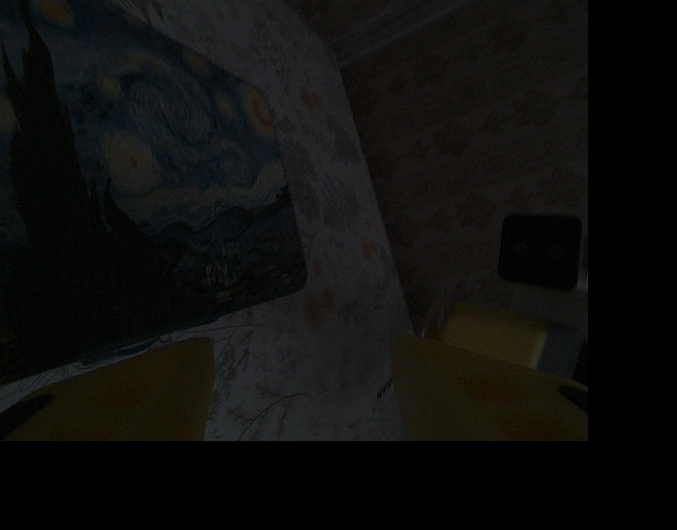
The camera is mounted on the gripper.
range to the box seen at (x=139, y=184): 13 cm.
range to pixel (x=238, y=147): 19 cm.
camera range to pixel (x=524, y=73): 61 cm.
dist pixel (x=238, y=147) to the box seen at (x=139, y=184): 7 cm.
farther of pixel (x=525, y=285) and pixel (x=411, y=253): Pixel (x=411, y=253).
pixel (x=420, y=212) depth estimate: 69 cm.
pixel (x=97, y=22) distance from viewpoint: 13 cm.
